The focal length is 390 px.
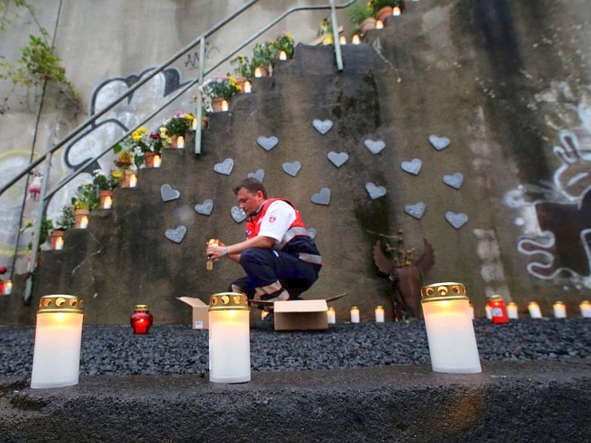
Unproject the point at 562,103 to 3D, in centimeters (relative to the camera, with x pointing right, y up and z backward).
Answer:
(263, 116, -388)

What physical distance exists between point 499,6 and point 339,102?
2.11 metres

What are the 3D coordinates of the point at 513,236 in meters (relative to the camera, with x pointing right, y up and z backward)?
(1.98, -0.14, -3.57)

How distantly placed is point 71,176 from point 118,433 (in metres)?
3.51

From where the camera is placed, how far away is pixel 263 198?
8.71ft

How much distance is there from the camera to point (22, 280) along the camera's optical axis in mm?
3430

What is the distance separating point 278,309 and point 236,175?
1746 mm

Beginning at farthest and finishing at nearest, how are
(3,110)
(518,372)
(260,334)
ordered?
(3,110)
(260,334)
(518,372)

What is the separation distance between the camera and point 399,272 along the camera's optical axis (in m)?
3.28

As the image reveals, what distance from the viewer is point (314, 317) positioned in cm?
249

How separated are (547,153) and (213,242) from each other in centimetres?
331

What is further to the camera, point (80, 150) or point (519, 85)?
point (80, 150)

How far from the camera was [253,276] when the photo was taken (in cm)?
240

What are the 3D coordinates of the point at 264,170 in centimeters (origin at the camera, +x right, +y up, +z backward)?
(-30, 48, -374)

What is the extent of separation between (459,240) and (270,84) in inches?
94.5

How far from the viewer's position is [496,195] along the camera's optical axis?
3.69 m

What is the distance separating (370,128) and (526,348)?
256cm

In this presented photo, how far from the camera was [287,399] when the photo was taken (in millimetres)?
933

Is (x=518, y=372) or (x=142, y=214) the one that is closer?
(x=518, y=372)

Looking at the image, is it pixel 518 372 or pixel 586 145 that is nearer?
pixel 518 372

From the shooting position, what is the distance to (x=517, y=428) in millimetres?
897

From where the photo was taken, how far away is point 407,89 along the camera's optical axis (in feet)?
13.4

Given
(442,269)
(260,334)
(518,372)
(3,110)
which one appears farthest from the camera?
(3,110)
